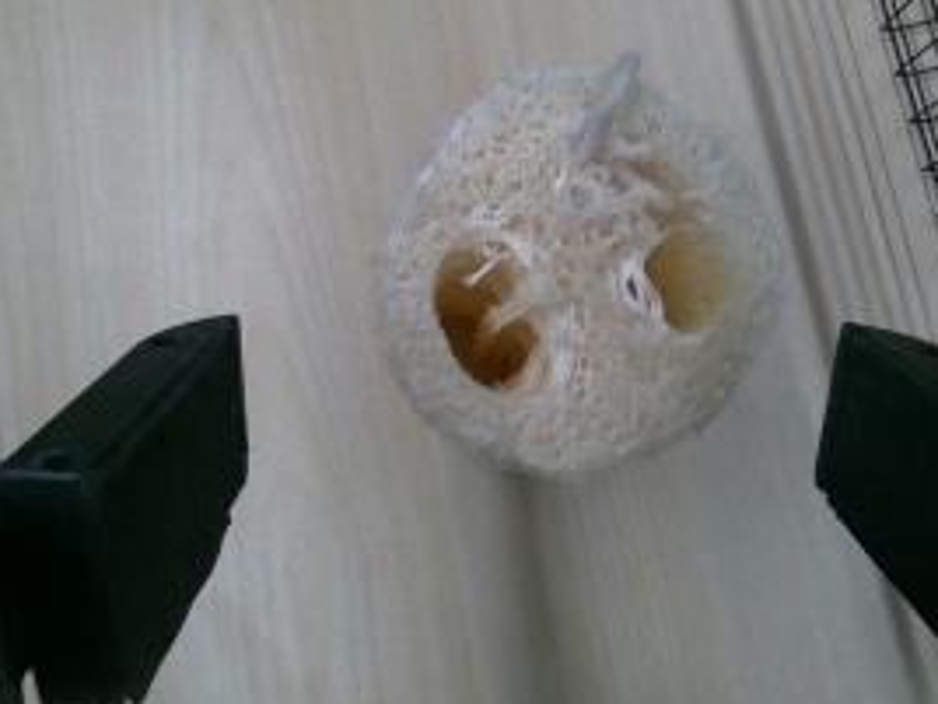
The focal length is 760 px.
I'd like to know the width of the loofah sponge at pixel x=575, y=295. (in m) Answer: 0.059
How far away does the loofah sponge at pixel x=575, y=295 sit from the point where this was shot in m? Answer: 0.111
